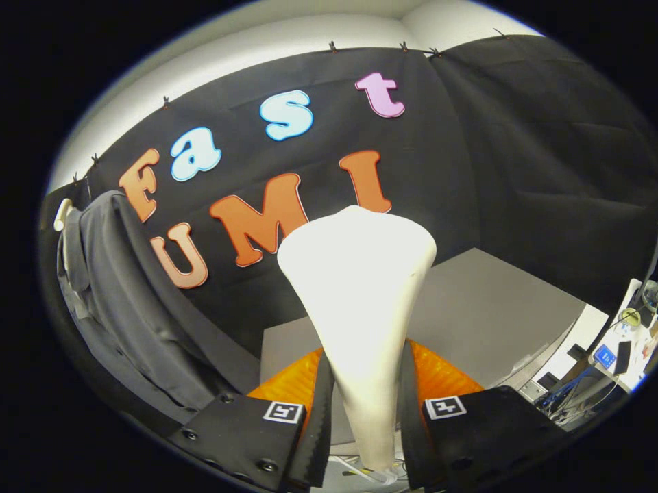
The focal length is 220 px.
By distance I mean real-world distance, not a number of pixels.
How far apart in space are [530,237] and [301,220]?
1074mm

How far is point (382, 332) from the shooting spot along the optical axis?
109 millimetres

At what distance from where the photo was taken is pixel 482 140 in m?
0.726

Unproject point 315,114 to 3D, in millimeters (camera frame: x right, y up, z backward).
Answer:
(-83, 623, -757)

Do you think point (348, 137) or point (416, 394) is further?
point (348, 137)

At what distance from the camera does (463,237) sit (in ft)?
3.392

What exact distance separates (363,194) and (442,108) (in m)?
0.691

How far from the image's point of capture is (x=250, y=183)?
2.664ft

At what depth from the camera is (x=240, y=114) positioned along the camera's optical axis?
2.279 ft

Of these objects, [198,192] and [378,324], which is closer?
[378,324]

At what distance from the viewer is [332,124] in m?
0.785

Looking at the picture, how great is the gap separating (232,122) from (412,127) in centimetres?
79.8

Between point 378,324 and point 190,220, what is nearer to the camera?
point 378,324

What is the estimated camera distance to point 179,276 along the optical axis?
0.857 metres

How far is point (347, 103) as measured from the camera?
75.1 centimetres

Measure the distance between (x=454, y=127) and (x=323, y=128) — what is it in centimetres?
65.8

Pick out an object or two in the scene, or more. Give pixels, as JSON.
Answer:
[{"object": "cluttered white desk", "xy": [626, 342]}, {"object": "white ceiling", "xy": [304, 34]}, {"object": "grey bench", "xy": [496, 315]}]

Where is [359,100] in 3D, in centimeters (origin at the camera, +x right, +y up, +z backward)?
(9.7, 73.1, -75.2)
